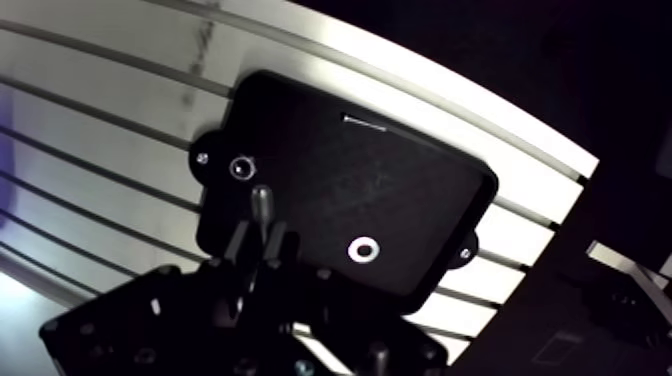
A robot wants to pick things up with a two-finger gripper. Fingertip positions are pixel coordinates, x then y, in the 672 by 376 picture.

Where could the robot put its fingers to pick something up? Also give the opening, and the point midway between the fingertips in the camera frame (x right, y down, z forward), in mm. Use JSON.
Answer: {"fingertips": [[221, 151], [268, 176]], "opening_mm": 39, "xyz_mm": [-63, -25, 270]}

